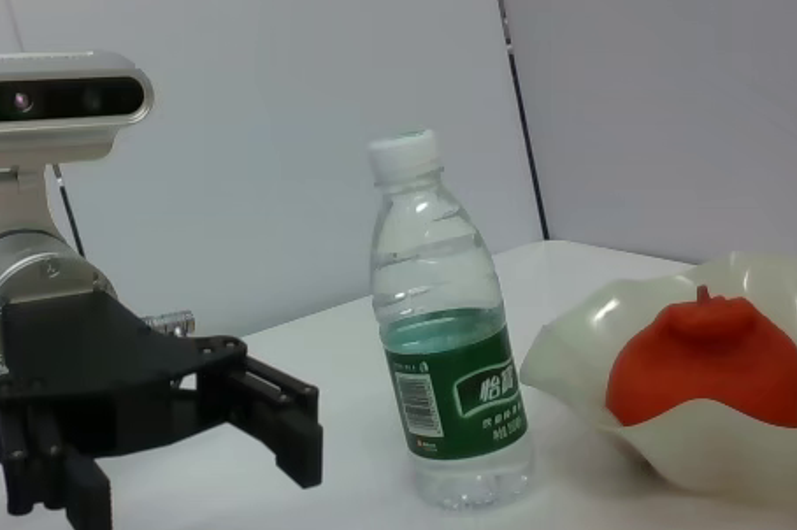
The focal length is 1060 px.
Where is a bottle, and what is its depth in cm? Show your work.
Location: (436, 290)
Edge pixels: (403, 135), (479, 506)
Size in pixels = √((479 − 403)² + (506 − 135)²) = 379 px
Physical size ≈ 17.7 cm
Depth = focal length × physical size ÷ size in pixels = 1060 × 17.7 ÷ 379 = 49.5 cm
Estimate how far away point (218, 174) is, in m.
0.887
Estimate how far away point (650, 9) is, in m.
0.746
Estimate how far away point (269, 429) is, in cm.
38.5
